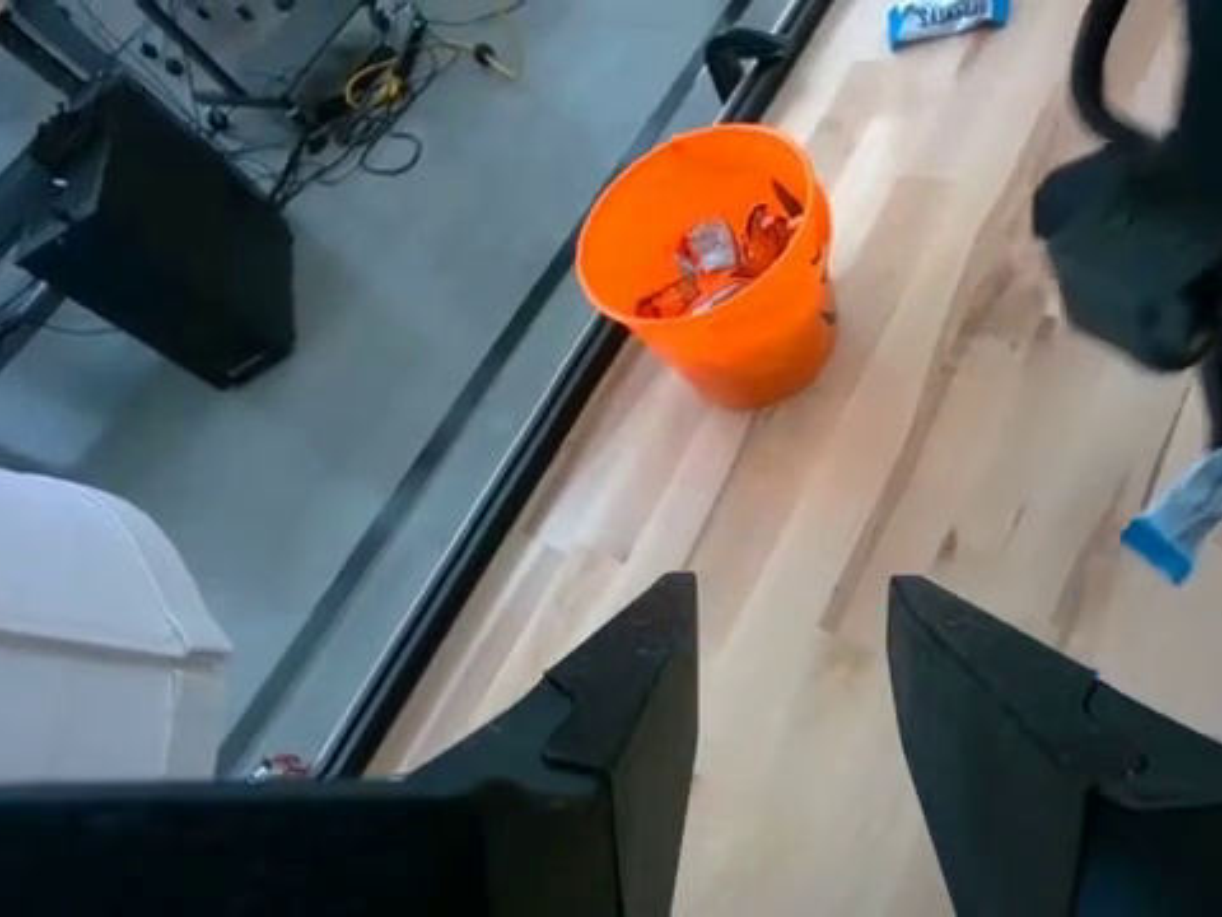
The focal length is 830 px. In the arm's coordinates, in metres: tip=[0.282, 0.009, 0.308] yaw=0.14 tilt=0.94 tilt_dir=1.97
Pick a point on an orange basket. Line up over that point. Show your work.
Orange basket: pixel (709, 255)
Where the gripper would land: (982, 864)
Error right in the image ≈ -0.103 m
Error up in the image ≈ 0.336 m
Image right, in the arm's axes = (cos(yaw), sin(yaw)) = (cos(0.14), sin(0.14)) = (0.990, 0.140)
Image up, in the arm's axes = (-sin(yaw), cos(yaw)) = (-0.140, 0.990)
Move = error right × image right + error up × image up = -0.103 × (0.990, 0.140) + 0.336 × (-0.140, 0.990) = (-0.149, 0.318) m
Goal = tip + move = (0.282, 0.009) + (-0.149, 0.318) = (0.133, 0.327) m
Length of the move = √((-0.149)² + 0.318²) = 0.351 m
Lined up to begin with (within 0.02 m)? 0.351 ≥ 0.02, so no
